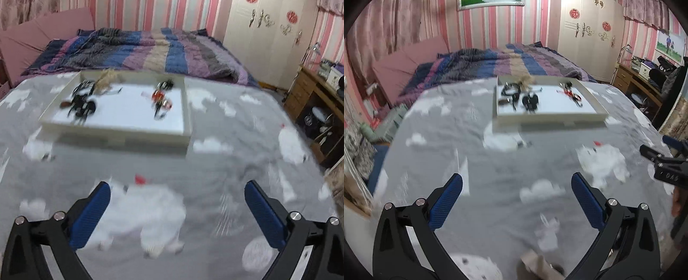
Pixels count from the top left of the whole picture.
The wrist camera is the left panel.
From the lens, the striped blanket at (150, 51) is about 1270 mm away.
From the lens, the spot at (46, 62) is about 1081 mm away.
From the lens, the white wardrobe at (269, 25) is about 1642 mm away.
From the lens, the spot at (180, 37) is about 1834 mm away.
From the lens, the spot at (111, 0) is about 1878 mm away.
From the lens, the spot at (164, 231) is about 202 mm away.
